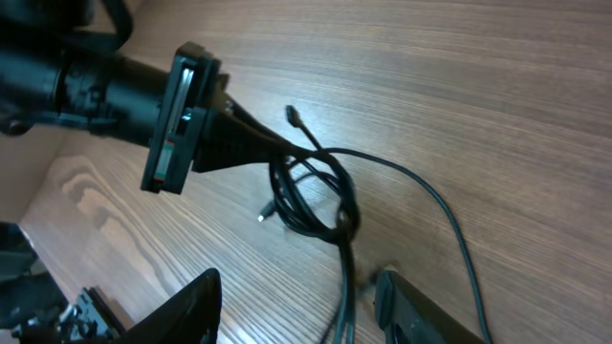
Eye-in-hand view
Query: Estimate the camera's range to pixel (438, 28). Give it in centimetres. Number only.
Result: 40.4
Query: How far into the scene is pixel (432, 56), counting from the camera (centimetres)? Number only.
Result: 39.6
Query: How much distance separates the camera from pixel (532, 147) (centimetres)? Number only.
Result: 31.6
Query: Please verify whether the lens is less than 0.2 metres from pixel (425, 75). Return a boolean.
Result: False
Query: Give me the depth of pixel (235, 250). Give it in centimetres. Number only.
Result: 44.7
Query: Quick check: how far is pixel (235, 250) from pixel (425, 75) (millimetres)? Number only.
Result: 350
